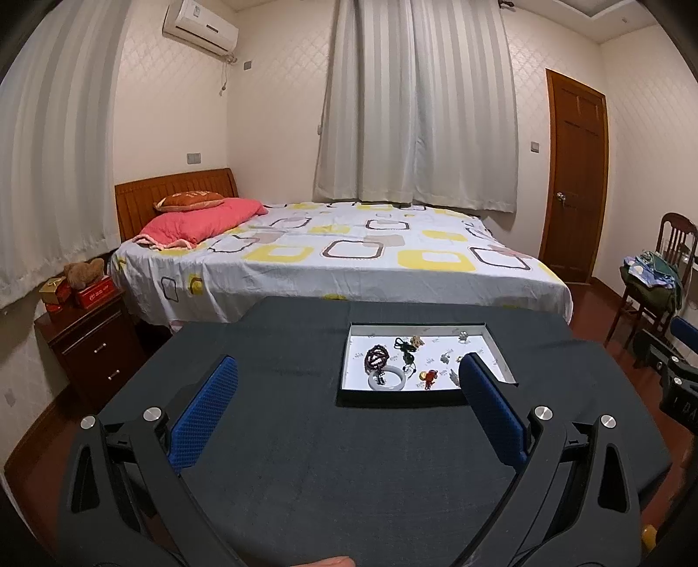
The point at (390, 118) has a depth from the camera of 69.8 inches.
The difference in camera distance, the point at (162, 97) minus the point at (405, 285), is 14.9 inches.
From the viewpoint of this photo, the point at (293, 312) is 29.0 inches away.
